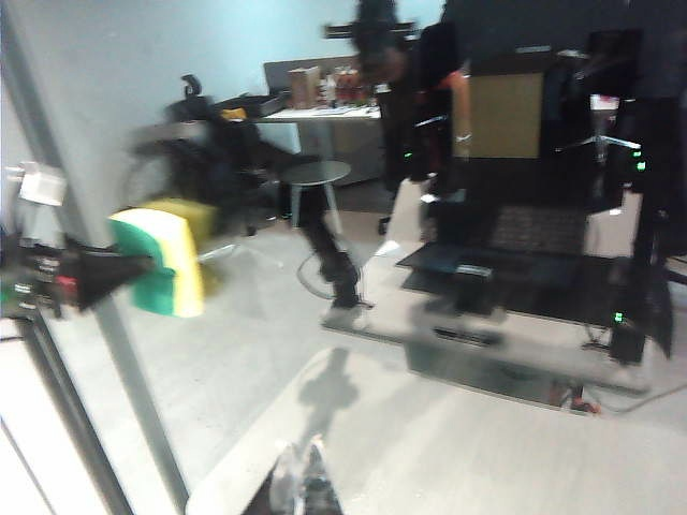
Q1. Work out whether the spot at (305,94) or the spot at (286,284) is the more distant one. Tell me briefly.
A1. The spot at (305,94) is further away.

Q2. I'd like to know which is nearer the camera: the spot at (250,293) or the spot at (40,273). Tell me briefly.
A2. That's the spot at (40,273).

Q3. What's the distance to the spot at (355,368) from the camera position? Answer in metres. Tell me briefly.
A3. Approximately 1.05 metres.

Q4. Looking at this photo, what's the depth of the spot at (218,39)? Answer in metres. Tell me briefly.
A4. Roughly 3.80 metres from the viewpoint.

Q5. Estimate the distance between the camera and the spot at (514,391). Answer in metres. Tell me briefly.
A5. About 0.94 metres from the camera.

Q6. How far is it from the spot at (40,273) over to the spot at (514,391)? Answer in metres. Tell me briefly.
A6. Around 0.82 metres.

